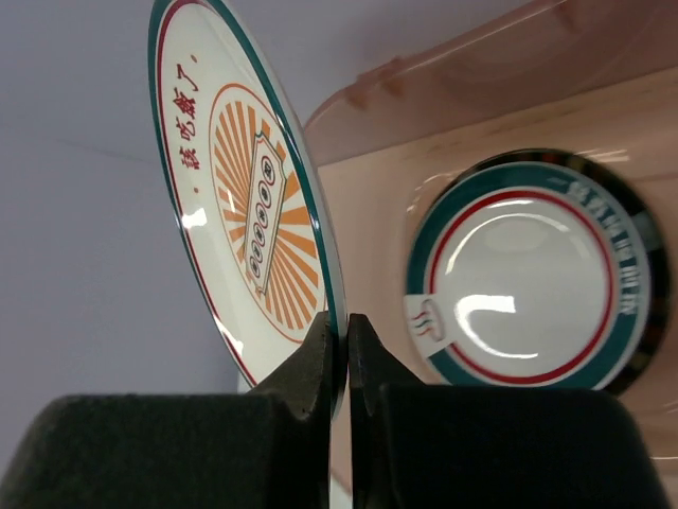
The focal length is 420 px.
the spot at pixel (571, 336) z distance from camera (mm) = 309
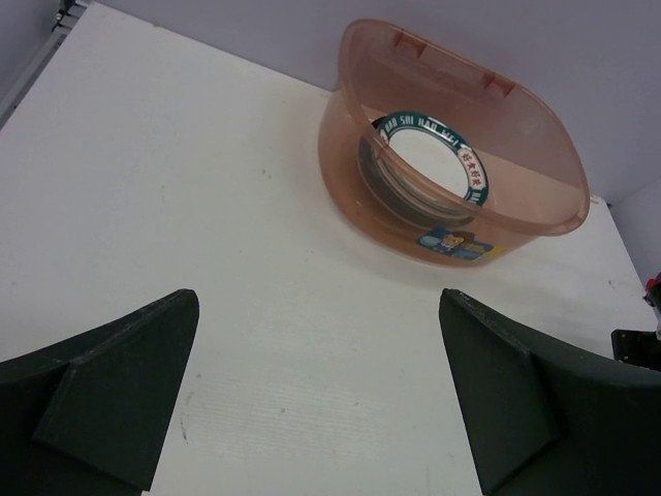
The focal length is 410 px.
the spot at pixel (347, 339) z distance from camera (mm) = 475
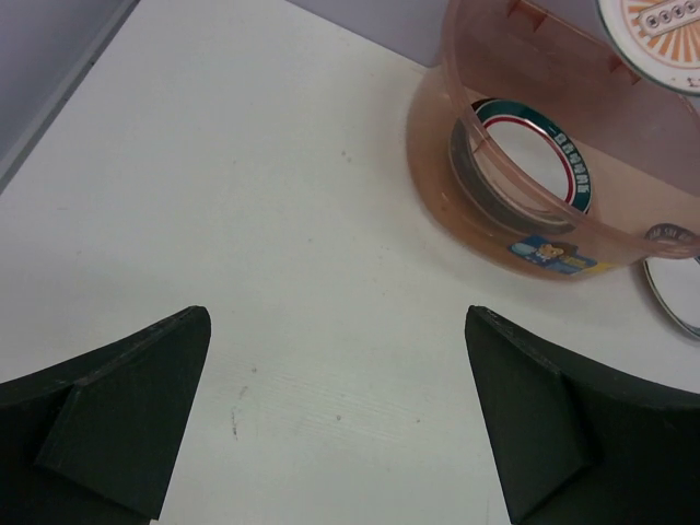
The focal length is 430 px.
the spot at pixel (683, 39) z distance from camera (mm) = 366
